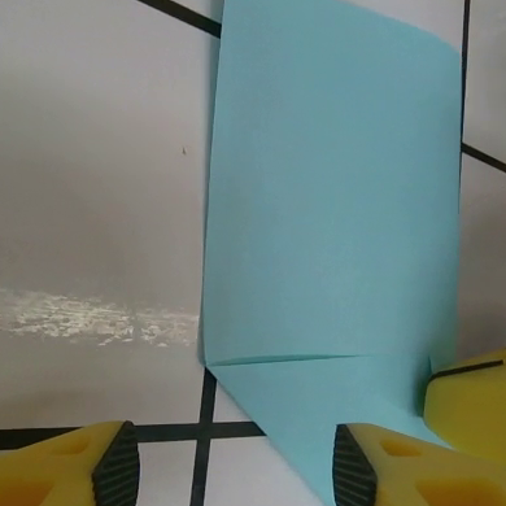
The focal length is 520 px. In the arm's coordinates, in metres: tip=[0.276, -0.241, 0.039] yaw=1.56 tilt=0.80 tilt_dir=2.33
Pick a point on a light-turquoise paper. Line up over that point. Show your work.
Light-turquoise paper: at (332, 223)
Where the gripper would land: (157, 413)
Offset right in the image ≈ 0.056 m
Offset up in the image ≈ 0.048 m
Image right, in the arm's axes = (cos(yaw), sin(yaw)) = (cos(1.56), sin(1.56)) = (0.011, 1.000)
Image up, in the arm's axes = (-sin(yaw), cos(yaw)) = (-1.000, 0.011)
Move = offset right × image right + offset up × image up = 0.056 × (0.011, 1.000) + 0.048 × (-1.000, 0.011) = (-0.047, 0.057) m
Target = tip + move = (0.276, -0.241) + (-0.047, 0.057) = (0.229, -0.184) m
Distance to move = √((-0.047)² + 0.057²) = 0.074 m
Lined up before moving (within 0.02 m)? 0.074 ≥ 0.02, so no
